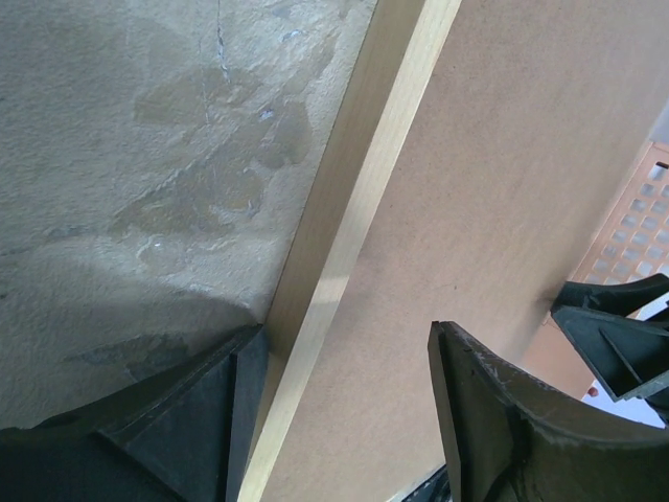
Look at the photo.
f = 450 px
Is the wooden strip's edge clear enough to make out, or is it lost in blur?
The strip's edge is clear enough to make out.
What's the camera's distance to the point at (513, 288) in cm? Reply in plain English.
Maybe 33.1cm.
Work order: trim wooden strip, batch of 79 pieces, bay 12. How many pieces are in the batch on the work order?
79 pieces
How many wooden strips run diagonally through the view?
There is one wooden strip.
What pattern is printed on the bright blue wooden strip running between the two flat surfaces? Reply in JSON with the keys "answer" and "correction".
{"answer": null, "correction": "The wooden strip isn't bright blue; it is a pale, natural wood colour with no printed pattern."}
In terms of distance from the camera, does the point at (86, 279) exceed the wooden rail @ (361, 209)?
no
